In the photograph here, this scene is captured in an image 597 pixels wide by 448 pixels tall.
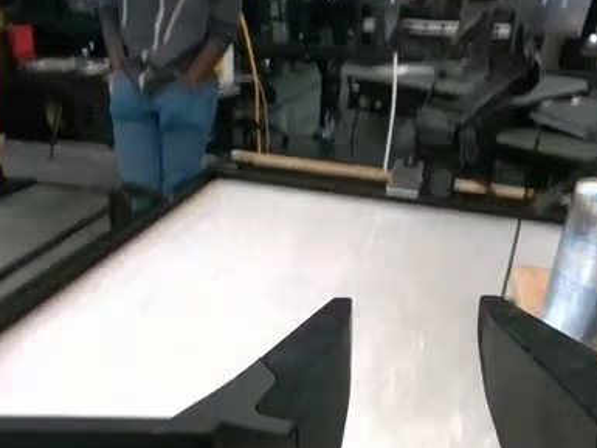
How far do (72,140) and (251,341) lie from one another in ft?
12.643

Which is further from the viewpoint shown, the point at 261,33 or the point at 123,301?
the point at 261,33

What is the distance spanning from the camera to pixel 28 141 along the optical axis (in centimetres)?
387.3

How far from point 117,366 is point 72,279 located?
0.152 meters

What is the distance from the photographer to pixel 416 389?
39.6 centimetres

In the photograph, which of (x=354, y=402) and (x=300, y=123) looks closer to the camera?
(x=354, y=402)

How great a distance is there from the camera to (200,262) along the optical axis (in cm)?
58.2

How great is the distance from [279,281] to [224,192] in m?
0.282

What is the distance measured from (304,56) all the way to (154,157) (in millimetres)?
1952

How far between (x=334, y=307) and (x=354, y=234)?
57.6 centimetres

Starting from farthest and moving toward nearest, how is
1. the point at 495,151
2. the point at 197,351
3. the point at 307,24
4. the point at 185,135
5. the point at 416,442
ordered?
the point at 307,24
the point at 185,135
the point at 495,151
the point at 197,351
the point at 416,442

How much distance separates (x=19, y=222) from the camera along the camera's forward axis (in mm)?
2841

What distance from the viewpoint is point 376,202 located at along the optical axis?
2.581 feet

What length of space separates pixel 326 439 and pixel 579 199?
0.980 feet

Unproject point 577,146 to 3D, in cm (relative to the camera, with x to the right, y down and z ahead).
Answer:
(57.5, -16.1, 96.8)

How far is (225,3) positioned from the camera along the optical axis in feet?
6.047

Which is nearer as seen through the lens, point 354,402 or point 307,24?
point 354,402

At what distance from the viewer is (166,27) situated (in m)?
1.810

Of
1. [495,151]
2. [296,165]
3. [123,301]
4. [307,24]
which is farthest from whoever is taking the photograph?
[307,24]

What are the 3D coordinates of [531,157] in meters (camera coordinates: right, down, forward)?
(0.479, -0.138, 0.982)

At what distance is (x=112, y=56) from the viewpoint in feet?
6.309

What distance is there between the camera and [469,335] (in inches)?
18.29

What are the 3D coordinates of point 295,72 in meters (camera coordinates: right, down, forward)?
(-0.012, -1.138, 3.805)
